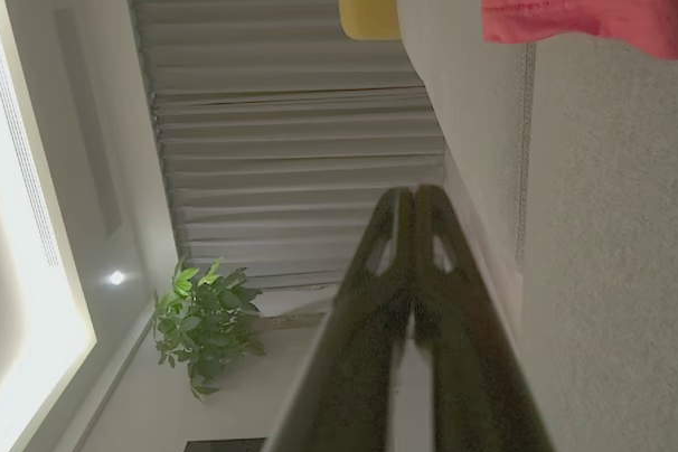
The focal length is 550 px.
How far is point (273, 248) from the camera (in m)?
4.28
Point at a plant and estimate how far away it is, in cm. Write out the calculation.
Pixel: (206, 312)
Endpoints: (154, 334), (252, 325)
Span in pixels = sqrt((252 - 154)^2 + (334 - 325)^2) = 98 px
Physical span: about 60.8 cm
Depth = focal length * physical span / span in pixels = 550 * 60.8 / 98 = 341.2 cm
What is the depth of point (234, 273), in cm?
355.3
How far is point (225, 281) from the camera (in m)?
3.53
